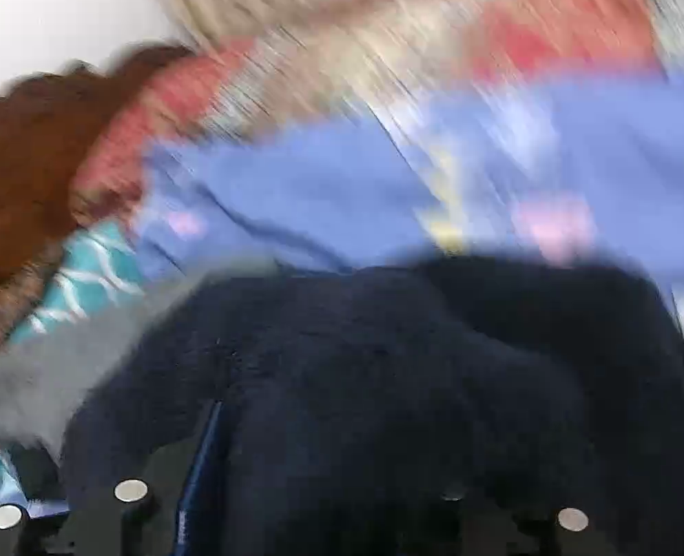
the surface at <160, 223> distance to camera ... 28.2 inches.
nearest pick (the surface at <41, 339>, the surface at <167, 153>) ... The surface at <41, 339>.
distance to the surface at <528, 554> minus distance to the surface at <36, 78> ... -29.2 inches.
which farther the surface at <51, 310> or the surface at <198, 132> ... The surface at <198, 132>.
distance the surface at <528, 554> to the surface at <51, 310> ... 29.4 inches.
